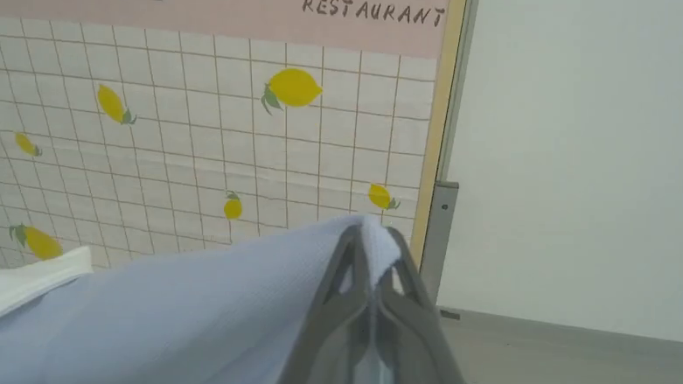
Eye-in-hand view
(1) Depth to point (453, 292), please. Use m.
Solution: 0.832
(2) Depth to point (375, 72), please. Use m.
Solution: 0.555
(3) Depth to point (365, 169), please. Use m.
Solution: 0.609
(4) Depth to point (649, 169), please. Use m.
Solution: 0.692
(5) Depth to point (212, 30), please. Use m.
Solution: 0.556
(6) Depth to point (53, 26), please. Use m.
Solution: 0.577
